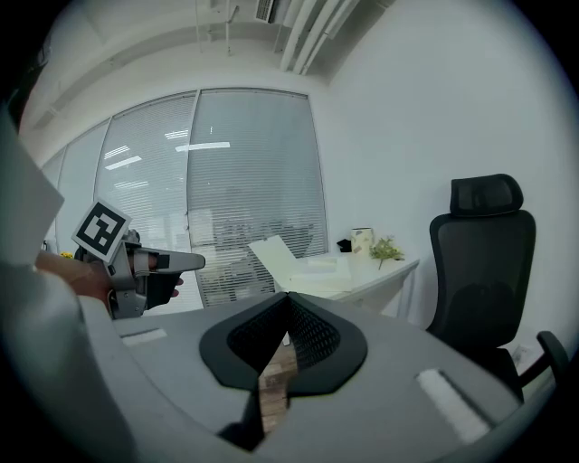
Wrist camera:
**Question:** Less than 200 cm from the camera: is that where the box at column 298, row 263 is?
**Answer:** Yes.

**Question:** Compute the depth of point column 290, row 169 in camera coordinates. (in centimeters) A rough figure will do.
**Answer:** 107

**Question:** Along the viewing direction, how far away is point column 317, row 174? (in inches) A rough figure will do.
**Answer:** 45

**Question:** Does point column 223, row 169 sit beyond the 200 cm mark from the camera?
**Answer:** No.

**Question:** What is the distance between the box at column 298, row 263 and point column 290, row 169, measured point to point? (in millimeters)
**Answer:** 739

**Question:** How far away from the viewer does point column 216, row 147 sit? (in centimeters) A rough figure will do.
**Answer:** 90

